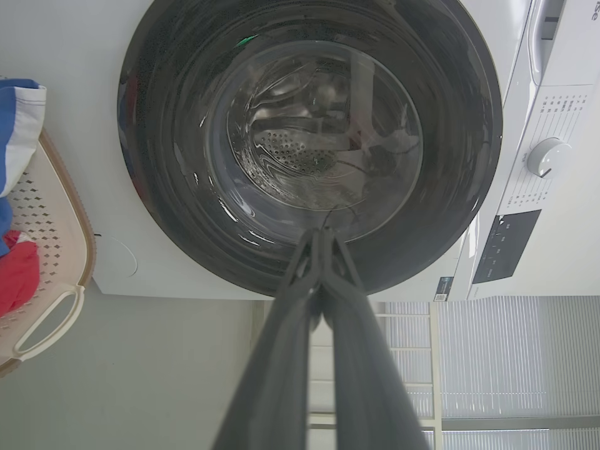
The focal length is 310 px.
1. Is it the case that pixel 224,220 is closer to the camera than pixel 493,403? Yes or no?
Yes
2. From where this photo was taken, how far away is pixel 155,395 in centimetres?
91.0 cm
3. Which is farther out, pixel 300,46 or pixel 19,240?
Pixel 19,240
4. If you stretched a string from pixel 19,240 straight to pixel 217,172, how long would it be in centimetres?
28.8 cm
